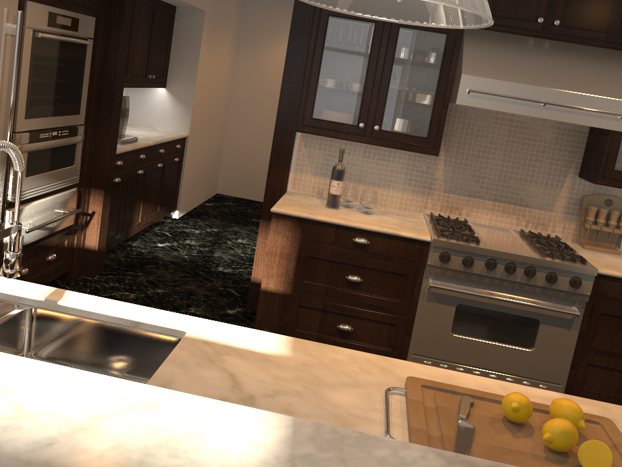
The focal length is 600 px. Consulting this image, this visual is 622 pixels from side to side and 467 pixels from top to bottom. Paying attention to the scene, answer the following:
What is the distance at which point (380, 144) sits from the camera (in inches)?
144

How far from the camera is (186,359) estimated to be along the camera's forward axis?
1.61 meters

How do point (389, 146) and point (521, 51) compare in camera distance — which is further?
point (389, 146)

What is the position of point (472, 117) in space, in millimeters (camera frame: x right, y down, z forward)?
(1053, -756, 3834)

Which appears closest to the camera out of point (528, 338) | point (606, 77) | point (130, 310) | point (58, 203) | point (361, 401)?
point (361, 401)

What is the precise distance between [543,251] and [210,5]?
4196 millimetres

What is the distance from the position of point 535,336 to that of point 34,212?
9.89 ft

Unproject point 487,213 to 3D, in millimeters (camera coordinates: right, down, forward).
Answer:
(1175, -136, 3973)

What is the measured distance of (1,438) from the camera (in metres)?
0.91

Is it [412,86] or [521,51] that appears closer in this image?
[521,51]

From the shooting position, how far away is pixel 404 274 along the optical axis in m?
3.51

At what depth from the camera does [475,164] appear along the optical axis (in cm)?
390

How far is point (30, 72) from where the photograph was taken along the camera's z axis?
319cm

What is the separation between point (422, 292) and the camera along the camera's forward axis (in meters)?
3.50

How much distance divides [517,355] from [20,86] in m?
3.15

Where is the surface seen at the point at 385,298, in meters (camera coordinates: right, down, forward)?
(0.44, 0.38, 3.56)

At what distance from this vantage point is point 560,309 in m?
3.39

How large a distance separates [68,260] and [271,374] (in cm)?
301

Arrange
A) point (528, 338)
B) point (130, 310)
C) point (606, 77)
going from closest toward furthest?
1. point (130, 310)
2. point (606, 77)
3. point (528, 338)

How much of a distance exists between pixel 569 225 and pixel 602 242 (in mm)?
217

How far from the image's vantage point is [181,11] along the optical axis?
5808 millimetres

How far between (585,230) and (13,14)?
357 centimetres

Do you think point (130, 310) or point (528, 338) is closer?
point (130, 310)
